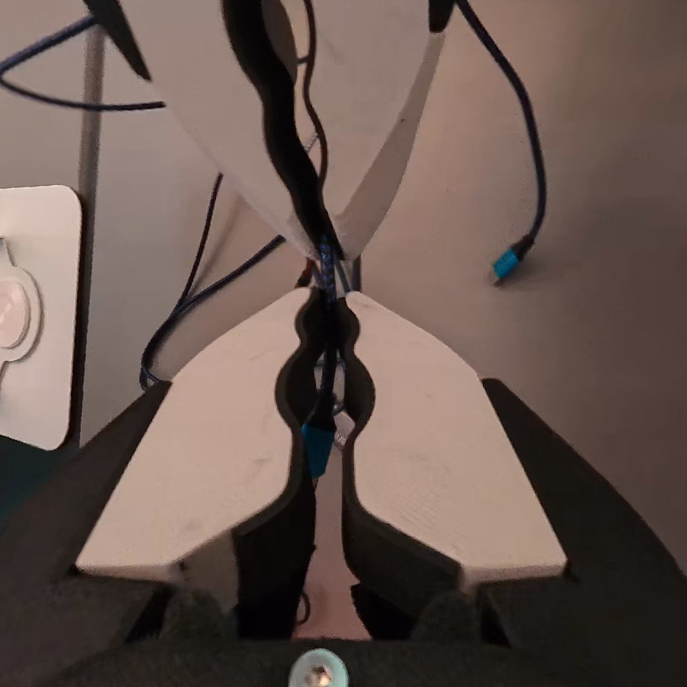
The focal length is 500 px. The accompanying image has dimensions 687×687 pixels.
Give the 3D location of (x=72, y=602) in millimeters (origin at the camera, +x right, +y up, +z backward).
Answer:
(-33, -31, -61)

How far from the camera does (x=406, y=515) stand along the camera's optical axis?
0.071 metres

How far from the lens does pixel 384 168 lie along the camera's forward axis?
109 mm

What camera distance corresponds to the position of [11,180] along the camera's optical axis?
45.4 cm

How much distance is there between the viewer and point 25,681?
2.11 inches

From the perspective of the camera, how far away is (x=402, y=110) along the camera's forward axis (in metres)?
0.098

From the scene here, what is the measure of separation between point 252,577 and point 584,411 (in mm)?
217

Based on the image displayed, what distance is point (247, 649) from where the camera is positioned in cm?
5.3

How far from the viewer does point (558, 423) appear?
0.825ft

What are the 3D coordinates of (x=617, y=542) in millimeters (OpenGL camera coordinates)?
(36, -26, -68)

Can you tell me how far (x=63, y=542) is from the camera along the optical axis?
6.7 cm

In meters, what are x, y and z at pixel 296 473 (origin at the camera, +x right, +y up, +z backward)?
(-0.007, -0.020, -0.077)

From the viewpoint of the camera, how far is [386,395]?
9.2 centimetres

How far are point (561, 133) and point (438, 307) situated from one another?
10.4 centimetres
